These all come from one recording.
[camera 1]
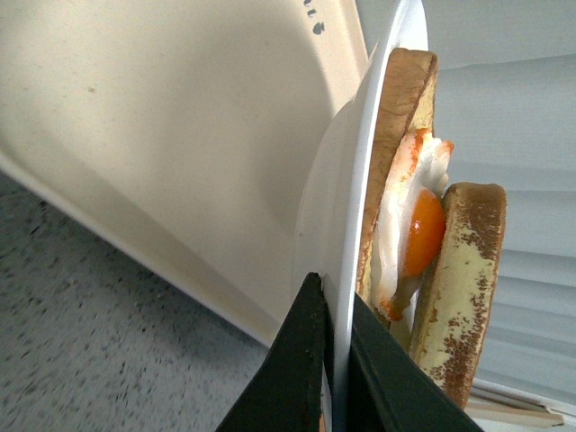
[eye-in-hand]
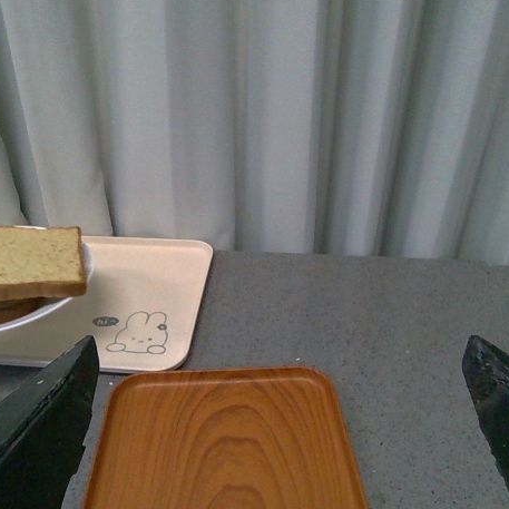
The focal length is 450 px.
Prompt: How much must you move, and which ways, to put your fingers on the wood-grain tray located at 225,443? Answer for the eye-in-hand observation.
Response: 1.7 cm to the left, 27.9 cm down and 17.7 cm forward

